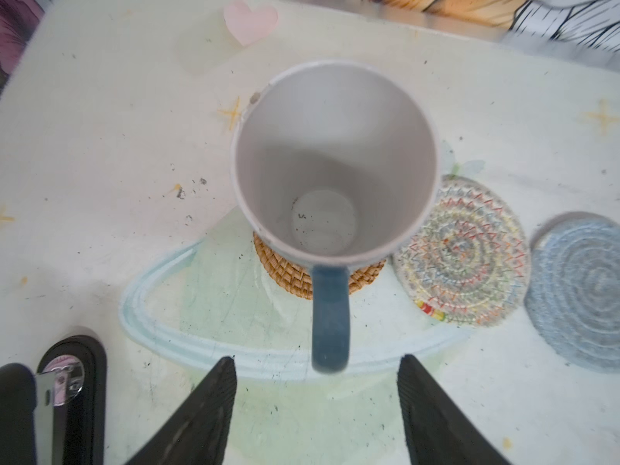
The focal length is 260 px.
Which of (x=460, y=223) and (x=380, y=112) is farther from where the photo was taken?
(x=460, y=223)

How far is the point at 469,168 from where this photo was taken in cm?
21.5

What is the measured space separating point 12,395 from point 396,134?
225 millimetres

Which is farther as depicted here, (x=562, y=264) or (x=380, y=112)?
(x=562, y=264)

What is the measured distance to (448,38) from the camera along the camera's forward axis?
9.51 inches

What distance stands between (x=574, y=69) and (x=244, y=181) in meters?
0.33

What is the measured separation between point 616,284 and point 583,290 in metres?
0.03

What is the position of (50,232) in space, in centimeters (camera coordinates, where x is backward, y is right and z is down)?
(-21.0, -20.0, 0.0)

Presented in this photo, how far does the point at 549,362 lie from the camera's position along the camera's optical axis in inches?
7.31

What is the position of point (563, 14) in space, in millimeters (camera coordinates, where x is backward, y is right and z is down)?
(-240, 248, -199)

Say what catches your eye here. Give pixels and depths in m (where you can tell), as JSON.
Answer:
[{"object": "light blue cup", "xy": [334, 169]}, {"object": "tan woven coaster", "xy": [290, 273], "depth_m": 0.196}]

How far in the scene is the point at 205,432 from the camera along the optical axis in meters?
0.07

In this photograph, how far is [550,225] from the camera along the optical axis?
204mm

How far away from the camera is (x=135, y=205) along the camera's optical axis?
213mm

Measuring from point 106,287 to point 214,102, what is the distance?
0.533ft

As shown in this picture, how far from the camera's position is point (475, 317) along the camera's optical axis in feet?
0.61

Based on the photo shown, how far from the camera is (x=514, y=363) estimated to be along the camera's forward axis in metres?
0.19
